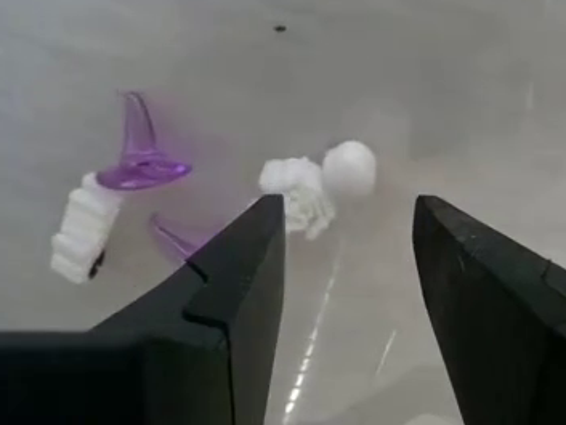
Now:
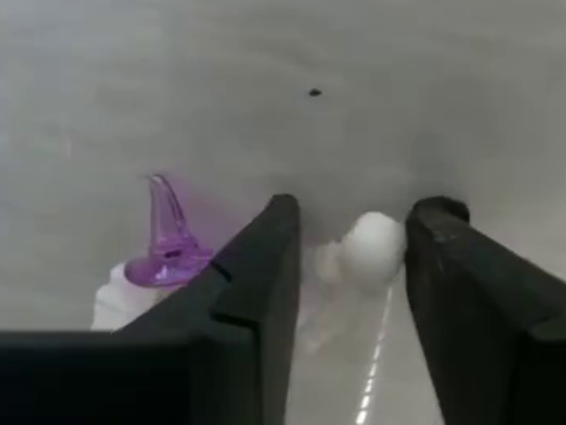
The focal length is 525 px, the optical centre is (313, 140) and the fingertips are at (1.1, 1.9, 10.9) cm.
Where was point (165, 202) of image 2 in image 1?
[139, 118]
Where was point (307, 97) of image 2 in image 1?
[273, 32]
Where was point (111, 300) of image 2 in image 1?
[84, 201]
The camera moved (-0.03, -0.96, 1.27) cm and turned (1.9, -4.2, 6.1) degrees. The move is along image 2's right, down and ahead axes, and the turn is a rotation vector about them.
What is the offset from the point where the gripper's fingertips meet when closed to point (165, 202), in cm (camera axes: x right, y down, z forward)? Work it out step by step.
Same point in image 1: (139, 118)
Lens distortion: small
Corrected for the turn = (139, 118) rotated by (-1.9, 4.2, -6.1) degrees = (180, 152)
Parallax in y = 152 - 202 = -50 px
Pixels from centre = 152 - 140 = 12 px
Depth = (focal length * move down - pixels from centre * move ahead) / parallax = (525 * (-0.96) - 12 * 1.27) / (-50) = (-504 - 15.24) / (-50) = -519.24 / (-50) = 10.4 cm
Right of the camera = (x - centre x) * depth / focal length = (165 - 313) * 10.4 / 525 = -2.9 cm
Down from the camera = (y - centre y) * depth / focal length = (202 - 140) * 10.4 / 525 = 1.2 cm
Offset = (right, down, depth) - fingertips = (-2.9, 1.2, 10.4) - (1.1, 1.9, 10.9) = (-4.0, -0.7, -0.5) cm
If I closed now, would that point be between the fingertips? maybe
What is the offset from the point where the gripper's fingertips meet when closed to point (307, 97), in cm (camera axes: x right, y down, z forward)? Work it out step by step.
Same point in image 1: (273, 32)
Lens distortion: small
Corrected for the turn = (273, 32) rotated by (-1.9, 4.2, -6.1) degrees = (301, 53)
Parallax in y = 53 - 97 = -44 px
Pixels from centre = 53 - 140 = -87 px
Depth = (focal length * move down - pixels from centre * move ahead) / parallax = (525 * (-0.96) - (-87) * 1.27) / (-44) = (-504 - (-110.49)) / (-44) = -393.51 / (-44) = 8.9 cm
Right of the camera = (x - centre x) * depth / focal length = (307 - 313) * 8.9 / 525 = -0.1 cm
Down from the camera = (y - centre y) * depth / focal length = (97 - 140) * 8.9 / 525 = -0.7 cm
Offset = (right, down, depth) - fingertips = (-0.1, -0.7, 8.9) - (1.1, 1.9, 10.9) = (-1.2, -2.6, -2.0) cm
If I closed now, would that point be between the fingertips? no
